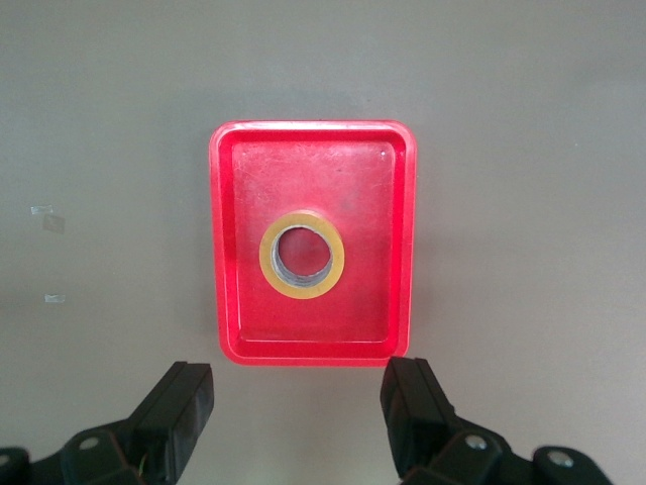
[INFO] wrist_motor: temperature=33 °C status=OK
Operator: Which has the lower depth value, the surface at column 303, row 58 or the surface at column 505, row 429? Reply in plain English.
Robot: The surface at column 303, row 58 is closer.
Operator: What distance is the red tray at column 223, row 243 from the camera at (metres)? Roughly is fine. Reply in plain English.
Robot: Approximately 0.53 m.
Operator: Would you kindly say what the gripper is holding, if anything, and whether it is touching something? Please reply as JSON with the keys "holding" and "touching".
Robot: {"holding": null, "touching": "unclear; one finger overlaps the tray's edge in view"}
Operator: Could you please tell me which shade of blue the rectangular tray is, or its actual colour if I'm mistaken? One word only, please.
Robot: Red
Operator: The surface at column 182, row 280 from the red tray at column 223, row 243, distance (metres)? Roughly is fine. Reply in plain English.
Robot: Looks like 0.10 m.
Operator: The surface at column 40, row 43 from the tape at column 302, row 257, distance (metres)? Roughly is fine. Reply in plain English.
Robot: About 0.45 m.
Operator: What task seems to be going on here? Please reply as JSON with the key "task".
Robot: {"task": "putting a roll of tape into a tray or picking it up from the tray"}
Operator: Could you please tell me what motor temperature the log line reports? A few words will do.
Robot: 33 °C
